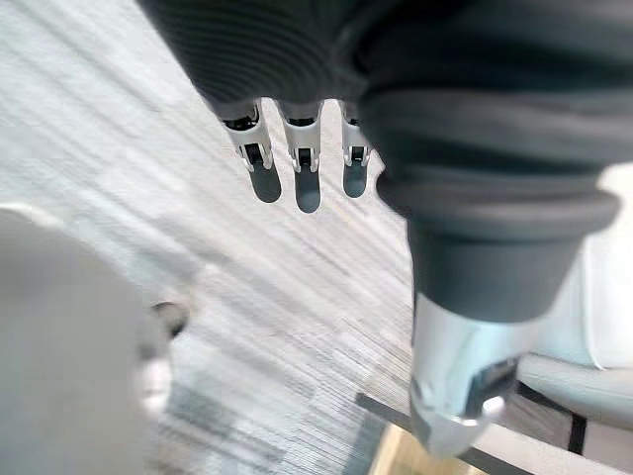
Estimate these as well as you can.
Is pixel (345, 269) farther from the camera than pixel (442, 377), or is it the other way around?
I'd go with pixel (345, 269).
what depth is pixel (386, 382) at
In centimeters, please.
It's 68.5 centimeters away.
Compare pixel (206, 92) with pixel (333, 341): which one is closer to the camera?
Pixel (206, 92) is in front.
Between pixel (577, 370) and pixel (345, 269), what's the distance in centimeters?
About 48.9 centimeters, straight-line.
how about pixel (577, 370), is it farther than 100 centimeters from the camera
nope
